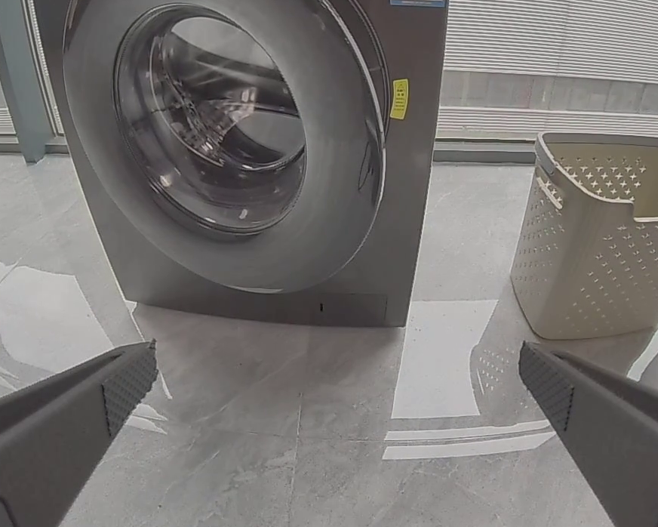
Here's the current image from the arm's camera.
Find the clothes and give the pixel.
I don't see the clothes anywhere in the frame.
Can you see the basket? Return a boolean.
true
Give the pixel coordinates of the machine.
(237, 99)
